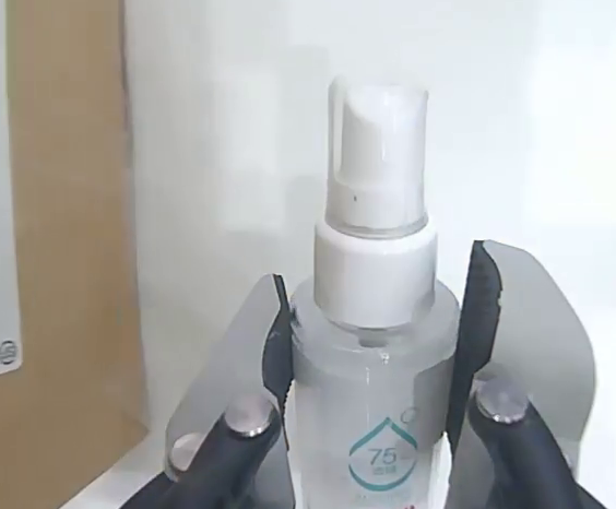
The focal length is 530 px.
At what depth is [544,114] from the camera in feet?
0.642

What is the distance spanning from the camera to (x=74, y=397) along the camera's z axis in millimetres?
188

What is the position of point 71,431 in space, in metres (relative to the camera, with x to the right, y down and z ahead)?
(-0.081, 0.060, 0.185)

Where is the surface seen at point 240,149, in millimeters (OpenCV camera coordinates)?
(-28, -43, 223)

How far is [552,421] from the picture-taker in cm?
8.0

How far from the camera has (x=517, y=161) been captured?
0.651 ft

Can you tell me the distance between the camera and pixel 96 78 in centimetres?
20.9

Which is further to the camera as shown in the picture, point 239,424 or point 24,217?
point 24,217

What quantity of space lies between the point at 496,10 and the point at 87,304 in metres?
0.189

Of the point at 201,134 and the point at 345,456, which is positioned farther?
the point at 201,134

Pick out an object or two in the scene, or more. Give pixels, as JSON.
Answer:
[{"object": "clear spray bottle", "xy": [368, 433]}]

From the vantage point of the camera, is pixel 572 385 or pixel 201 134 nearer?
pixel 572 385

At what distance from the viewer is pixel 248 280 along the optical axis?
222 millimetres

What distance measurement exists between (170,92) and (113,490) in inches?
6.76

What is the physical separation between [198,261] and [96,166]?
5.2 centimetres

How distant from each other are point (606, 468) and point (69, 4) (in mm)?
266

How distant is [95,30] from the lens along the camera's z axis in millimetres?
209

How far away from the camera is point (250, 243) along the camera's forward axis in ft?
0.730
